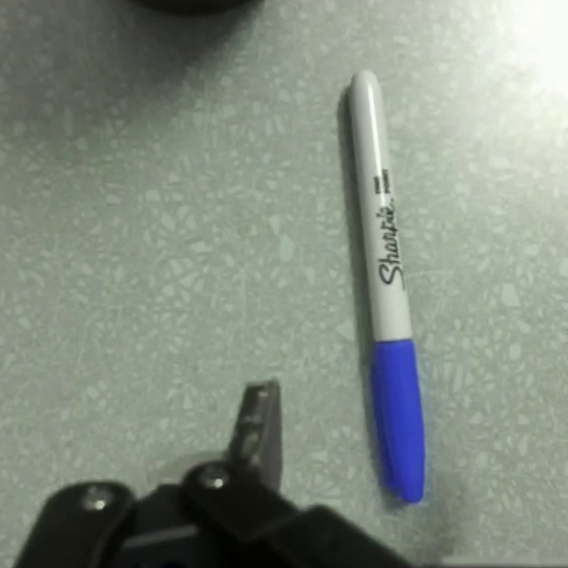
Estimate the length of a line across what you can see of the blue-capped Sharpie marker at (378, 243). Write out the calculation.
Real span: about 13.8 cm
Endpoints: (359, 72), (408, 501)
Apparent span = sqrt((408 - 359)^2 + (501 - 72)^2) = 432 px
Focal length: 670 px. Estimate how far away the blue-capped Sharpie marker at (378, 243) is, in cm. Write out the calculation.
Distance from the camera = focal length * real span / apparent span = 670 * 13.8 / 432 = 21.4 cm
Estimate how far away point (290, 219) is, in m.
0.220
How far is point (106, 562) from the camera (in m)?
0.095
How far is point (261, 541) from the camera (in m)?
0.093
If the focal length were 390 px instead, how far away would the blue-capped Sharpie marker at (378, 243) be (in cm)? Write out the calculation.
Distance from the camera = focal length * real span / apparent span = 390 * 13.8 / 432 = 12.5 cm
